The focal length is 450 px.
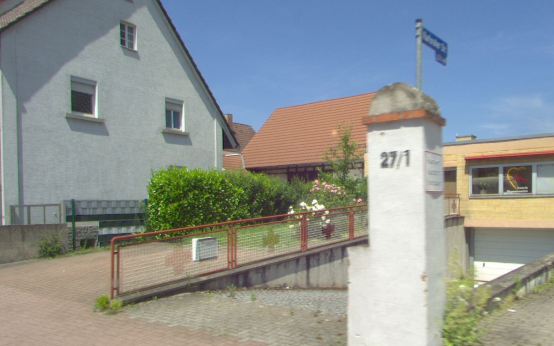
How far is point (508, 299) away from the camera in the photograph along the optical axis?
620 cm

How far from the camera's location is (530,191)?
18657 mm

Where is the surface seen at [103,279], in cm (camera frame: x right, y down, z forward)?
(-331, 199, 901)

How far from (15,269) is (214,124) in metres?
12.6

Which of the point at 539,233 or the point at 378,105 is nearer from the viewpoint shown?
the point at 378,105

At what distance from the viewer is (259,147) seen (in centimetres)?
3474

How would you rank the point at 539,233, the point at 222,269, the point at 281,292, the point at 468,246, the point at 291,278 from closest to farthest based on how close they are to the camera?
1. the point at 281,292
2. the point at 222,269
3. the point at 291,278
4. the point at 539,233
5. the point at 468,246

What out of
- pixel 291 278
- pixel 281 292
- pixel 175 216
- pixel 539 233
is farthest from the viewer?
pixel 539 233

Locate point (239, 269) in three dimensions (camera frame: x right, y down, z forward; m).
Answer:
(-0.70, 1.75, 8.49)

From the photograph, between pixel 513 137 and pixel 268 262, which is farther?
pixel 513 137

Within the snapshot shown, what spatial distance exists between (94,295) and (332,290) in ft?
15.3

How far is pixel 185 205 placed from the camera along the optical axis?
1465 cm

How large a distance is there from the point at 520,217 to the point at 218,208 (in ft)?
36.6

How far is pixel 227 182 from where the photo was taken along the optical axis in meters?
16.2

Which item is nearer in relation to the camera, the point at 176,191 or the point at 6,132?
the point at 176,191

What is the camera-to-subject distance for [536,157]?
15617mm

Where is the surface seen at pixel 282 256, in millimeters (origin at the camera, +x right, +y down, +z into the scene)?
(140, 1712, 9427)

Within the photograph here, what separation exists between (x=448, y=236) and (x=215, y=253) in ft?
16.9

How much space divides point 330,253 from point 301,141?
22069 millimetres

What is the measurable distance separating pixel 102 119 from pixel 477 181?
15.4 m

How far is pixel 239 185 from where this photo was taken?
16733 millimetres

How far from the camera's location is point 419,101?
147 inches

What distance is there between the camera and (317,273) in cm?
1007
